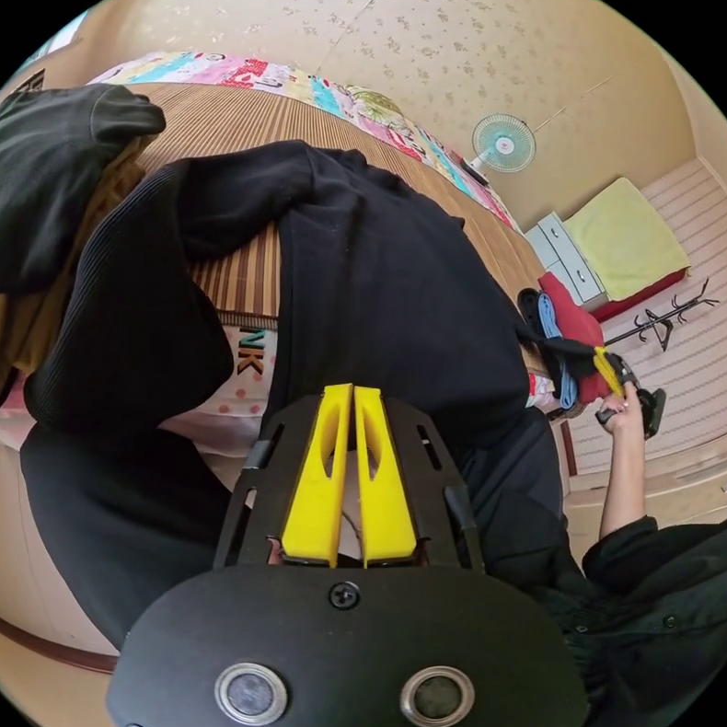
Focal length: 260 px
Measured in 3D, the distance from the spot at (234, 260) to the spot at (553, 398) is 789 millimetres.
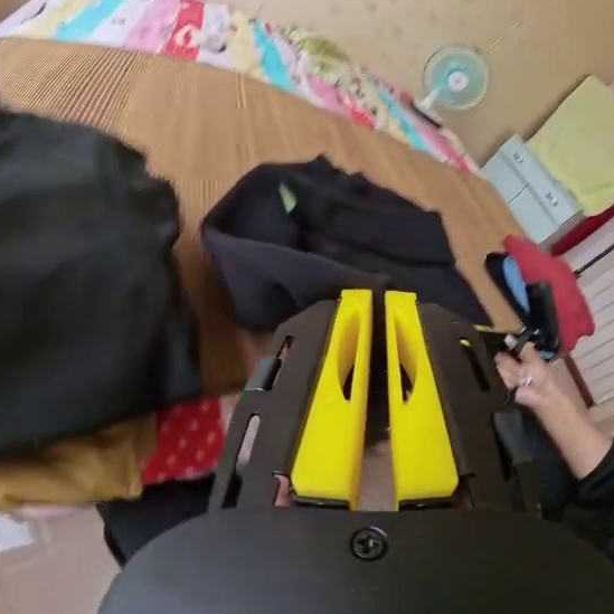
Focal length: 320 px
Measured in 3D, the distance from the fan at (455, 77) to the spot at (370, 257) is 1533 millimetres.
